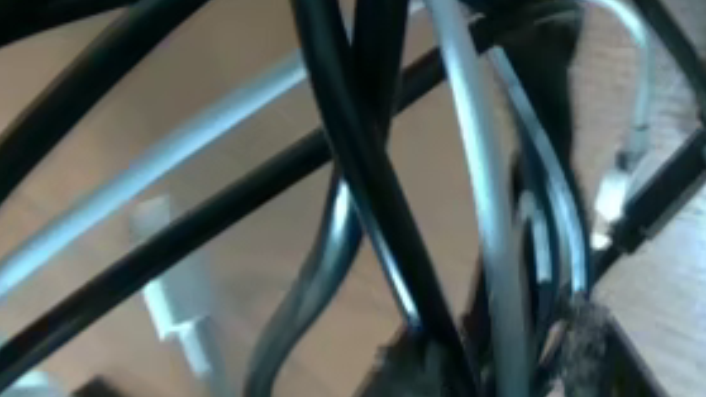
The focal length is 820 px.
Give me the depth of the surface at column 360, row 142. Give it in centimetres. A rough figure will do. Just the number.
9
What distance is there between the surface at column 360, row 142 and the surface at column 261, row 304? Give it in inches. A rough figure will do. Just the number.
13
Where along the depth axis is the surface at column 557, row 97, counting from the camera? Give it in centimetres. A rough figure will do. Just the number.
21
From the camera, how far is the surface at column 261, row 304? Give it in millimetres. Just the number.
401
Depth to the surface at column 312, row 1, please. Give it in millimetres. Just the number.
87
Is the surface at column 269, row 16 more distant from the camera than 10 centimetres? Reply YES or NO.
YES
